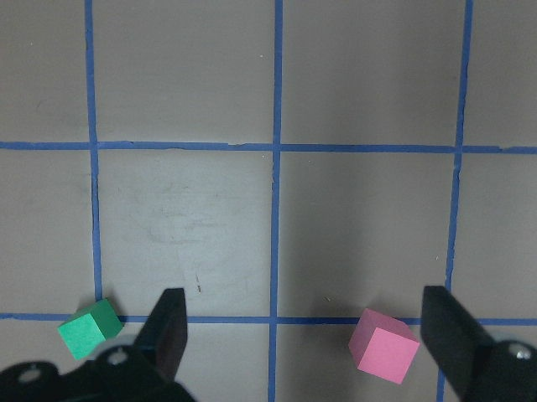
1. Pushing the pink cube at pixel column 383, row 345 rightward: does that bring it nearer the image centre? Format: JSON
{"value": "no"}
2. Which sits closer to the frame's right border: the green cube at pixel column 94, row 324 or the pink cube at pixel column 383, row 345? Format: JSON
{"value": "the pink cube"}
